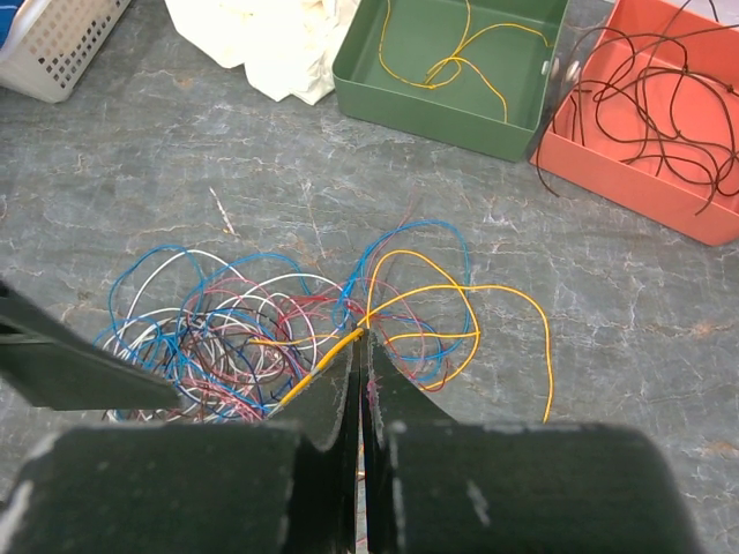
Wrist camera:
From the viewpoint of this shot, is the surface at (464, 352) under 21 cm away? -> No
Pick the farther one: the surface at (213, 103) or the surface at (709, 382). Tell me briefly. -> the surface at (213, 103)
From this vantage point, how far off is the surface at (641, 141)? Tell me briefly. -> That's 44.8 cm.
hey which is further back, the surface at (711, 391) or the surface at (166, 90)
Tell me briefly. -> The surface at (166, 90).
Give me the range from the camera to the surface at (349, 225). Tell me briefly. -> Roughly 44.2 cm from the viewpoint.
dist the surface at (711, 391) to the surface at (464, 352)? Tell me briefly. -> I'd say 21.5 cm.
